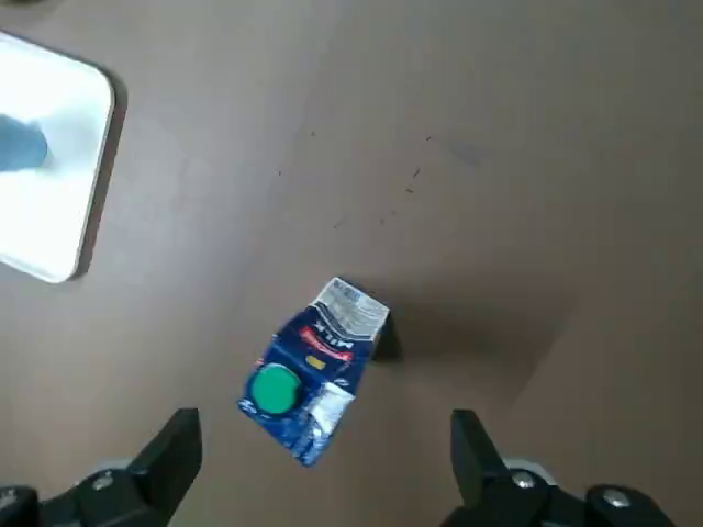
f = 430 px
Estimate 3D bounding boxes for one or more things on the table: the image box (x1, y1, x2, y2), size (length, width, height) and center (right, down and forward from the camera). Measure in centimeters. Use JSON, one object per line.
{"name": "blue carton", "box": [238, 278, 390, 467], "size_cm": [8.1, 6.9, 19.8], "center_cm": [-2.0, 7.6, 38.3]}

